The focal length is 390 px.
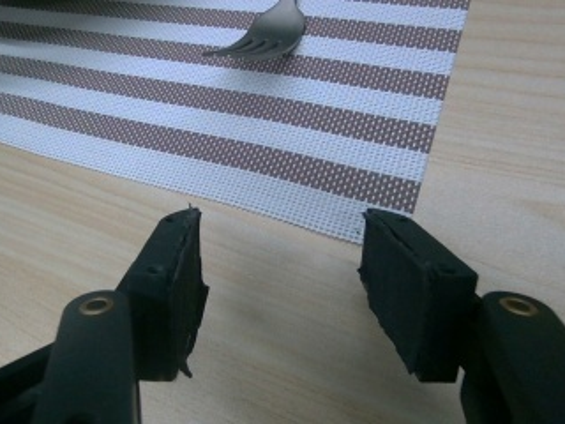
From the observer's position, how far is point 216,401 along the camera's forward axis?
0.109 m

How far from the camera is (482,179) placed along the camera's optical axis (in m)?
0.127

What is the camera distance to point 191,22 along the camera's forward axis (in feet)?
0.582

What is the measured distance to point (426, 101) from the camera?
0.464ft

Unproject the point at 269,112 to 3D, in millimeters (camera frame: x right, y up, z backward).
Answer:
(-5, 39, -149)

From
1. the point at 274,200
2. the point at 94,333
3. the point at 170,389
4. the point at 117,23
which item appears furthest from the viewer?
the point at 117,23

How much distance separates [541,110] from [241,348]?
0.125 meters

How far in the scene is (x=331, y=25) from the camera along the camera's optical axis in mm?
164

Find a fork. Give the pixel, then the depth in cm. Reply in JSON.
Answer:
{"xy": [263, 41], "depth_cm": 15.8}

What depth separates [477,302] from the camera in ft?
0.231

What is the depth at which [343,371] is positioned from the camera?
10.9cm

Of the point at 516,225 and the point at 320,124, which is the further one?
the point at 320,124

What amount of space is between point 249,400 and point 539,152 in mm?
117

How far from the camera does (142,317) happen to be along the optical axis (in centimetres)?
6.5

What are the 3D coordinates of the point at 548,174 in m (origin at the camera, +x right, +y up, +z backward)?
(0.081, 0.012, -0.125)

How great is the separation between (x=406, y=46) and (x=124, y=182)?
12.2 cm

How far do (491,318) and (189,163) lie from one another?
11.1cm

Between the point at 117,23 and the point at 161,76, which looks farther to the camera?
the point at 117,23
